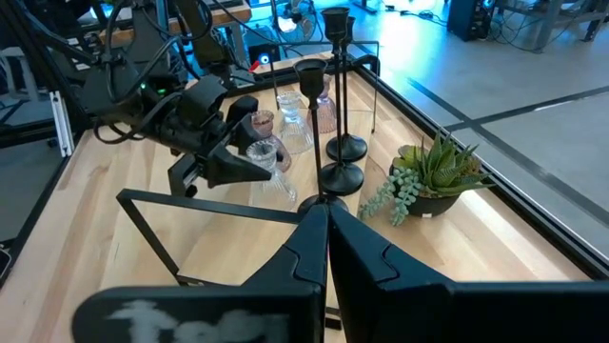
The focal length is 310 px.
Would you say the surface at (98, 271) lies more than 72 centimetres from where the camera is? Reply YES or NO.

NO

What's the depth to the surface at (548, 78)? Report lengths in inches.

Approximately 95.5 inches.

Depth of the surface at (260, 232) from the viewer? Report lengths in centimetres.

40.4 centimetres, roughly.

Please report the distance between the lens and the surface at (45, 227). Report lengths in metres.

Close to 0.517 metres.

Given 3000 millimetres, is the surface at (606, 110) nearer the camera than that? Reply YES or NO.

YES

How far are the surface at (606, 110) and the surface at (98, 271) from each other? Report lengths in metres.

Best guess: 2.835 metres.

